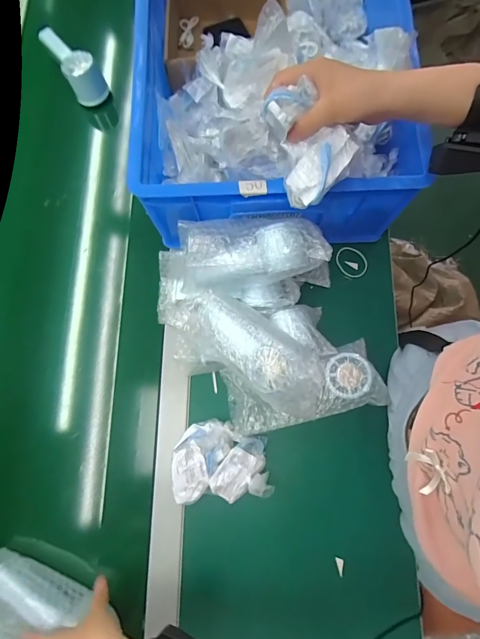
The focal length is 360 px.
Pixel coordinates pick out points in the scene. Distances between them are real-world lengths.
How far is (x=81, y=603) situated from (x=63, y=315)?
0.748 m

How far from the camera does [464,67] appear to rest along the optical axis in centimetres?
31.5

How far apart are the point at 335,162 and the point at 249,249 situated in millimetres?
135

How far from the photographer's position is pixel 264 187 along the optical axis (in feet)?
1.304

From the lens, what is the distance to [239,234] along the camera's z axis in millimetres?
437

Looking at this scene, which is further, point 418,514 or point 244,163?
point 244,163

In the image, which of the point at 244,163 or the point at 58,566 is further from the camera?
the point at 58,566

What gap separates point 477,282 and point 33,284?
1.438 m

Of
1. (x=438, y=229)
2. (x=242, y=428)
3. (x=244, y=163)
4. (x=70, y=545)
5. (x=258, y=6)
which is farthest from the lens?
(x=438, y=229)

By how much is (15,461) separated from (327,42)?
102.3 cm

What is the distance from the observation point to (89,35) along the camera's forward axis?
1.051 metres

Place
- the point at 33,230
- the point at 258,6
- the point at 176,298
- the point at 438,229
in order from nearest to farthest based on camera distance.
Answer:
1. the point at 176,298
2. the point at 258,6
3. the point at 33,230
4. the point at 438,229

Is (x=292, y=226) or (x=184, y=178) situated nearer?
(x=292, y=226)

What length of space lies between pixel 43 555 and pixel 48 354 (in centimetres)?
59.5

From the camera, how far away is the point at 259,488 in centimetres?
43.8

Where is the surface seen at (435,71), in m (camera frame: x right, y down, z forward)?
(0.174, -0.222, 0.321)

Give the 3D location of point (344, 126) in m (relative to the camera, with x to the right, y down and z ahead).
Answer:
(0.102, -0.189, 0.352)

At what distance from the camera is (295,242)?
0.411 metres

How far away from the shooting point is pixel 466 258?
1267 mm

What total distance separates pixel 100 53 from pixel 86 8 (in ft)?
0.373

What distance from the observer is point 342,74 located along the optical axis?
1.130ft

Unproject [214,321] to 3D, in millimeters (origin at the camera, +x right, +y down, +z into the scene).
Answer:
(-31, 2, 439)

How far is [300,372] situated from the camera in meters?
0.376
